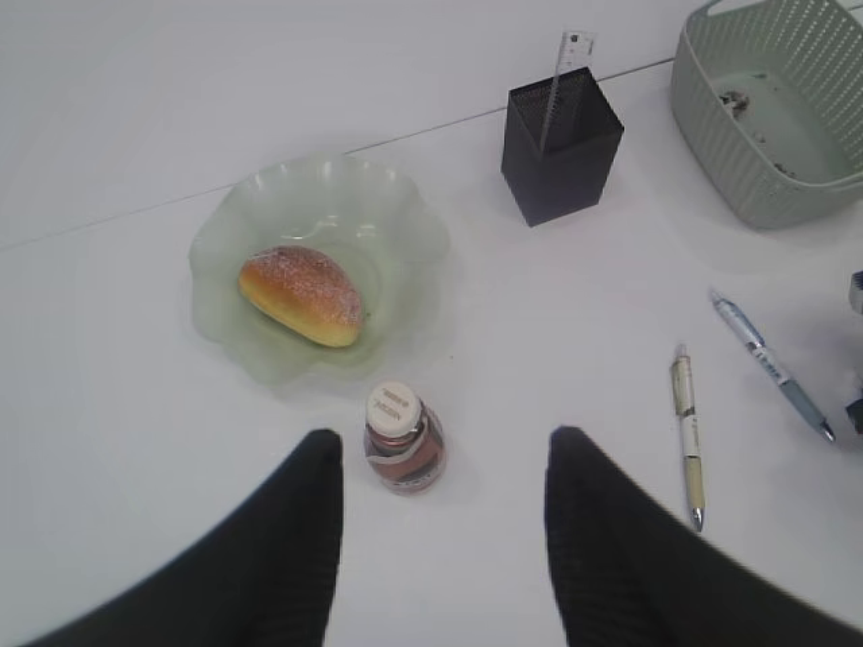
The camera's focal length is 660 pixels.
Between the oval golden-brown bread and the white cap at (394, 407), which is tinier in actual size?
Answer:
white cap
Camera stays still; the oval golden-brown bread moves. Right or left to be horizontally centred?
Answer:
right
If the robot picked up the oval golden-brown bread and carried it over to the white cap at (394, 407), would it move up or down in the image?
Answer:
down
